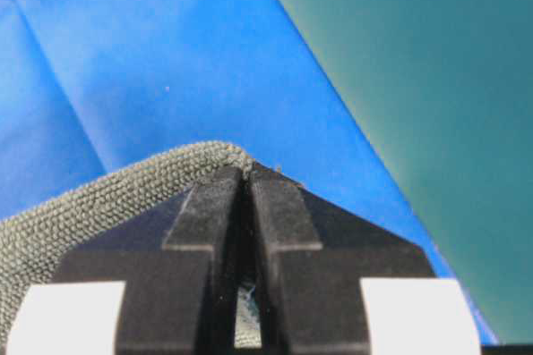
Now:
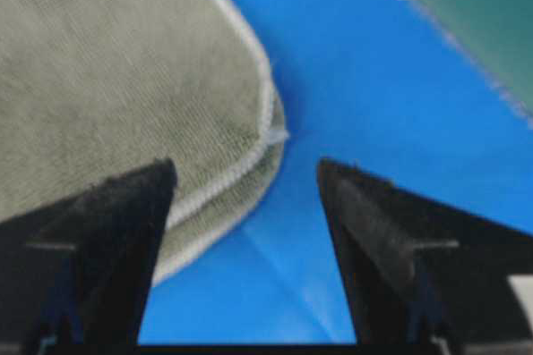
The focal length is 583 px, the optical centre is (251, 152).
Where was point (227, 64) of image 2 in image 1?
out of view
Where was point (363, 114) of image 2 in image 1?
out of view
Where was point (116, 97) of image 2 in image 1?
out of view
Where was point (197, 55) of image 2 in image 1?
out of view
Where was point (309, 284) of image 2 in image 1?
out of view
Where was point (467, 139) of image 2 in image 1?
out of view
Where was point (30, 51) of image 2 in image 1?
out of view
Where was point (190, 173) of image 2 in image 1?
out of view
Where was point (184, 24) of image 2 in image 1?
out of view
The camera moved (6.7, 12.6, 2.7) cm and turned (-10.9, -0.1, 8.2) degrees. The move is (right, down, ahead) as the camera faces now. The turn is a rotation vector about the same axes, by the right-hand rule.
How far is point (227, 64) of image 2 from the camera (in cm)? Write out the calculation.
In image 1: out of view, so can't triangulate
Depth ≈ 23.7 cm
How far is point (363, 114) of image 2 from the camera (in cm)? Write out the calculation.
In image 1: out of view, so can't triangulate
Depth ≈ 24.5 cm
